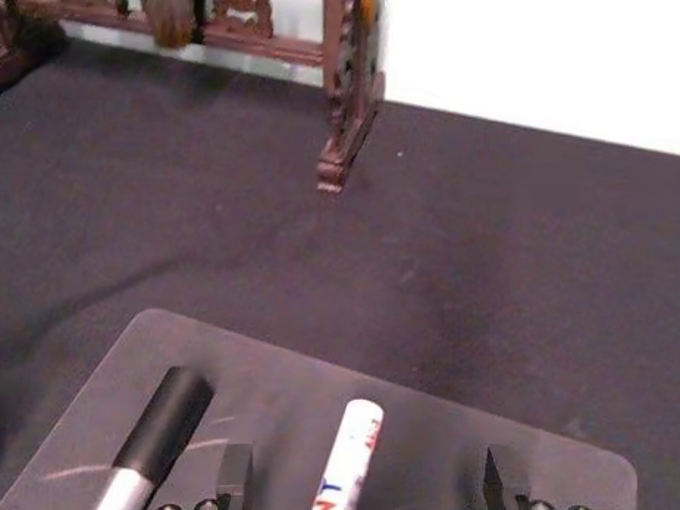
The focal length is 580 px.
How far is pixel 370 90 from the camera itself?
355 millimetres

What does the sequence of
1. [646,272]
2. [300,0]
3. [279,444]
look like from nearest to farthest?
[279,444] < [646,272] < [300,0]

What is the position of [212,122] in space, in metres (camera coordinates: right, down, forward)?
(-0.083, -0.085, 0.378)

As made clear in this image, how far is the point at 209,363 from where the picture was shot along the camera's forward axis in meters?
0.257

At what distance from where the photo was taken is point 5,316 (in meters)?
0.277

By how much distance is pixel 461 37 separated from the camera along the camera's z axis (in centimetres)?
34.8

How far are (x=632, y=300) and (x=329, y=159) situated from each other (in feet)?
0.563

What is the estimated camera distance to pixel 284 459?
0.228 metres

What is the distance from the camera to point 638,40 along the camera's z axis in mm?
315

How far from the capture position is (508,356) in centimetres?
25.9

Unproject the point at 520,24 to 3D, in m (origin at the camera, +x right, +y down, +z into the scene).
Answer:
(0.102, -0.130, 0.331)

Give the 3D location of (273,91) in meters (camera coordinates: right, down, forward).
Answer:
(-0.045, -0.111, 0.400)

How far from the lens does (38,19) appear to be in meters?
0.409

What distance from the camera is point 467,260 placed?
0.974 ft

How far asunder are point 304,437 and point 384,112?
0.230m

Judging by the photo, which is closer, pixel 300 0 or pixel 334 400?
pixel 334 400

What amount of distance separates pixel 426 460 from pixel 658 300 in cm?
14.5

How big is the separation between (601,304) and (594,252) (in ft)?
0.113

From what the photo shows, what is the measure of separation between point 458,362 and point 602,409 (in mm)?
63

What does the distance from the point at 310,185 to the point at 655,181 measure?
200 millimetres

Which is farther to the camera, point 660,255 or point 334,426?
point 660,255

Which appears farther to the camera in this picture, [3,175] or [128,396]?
[3,175]

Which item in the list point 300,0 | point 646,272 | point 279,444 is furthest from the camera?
point 300,0
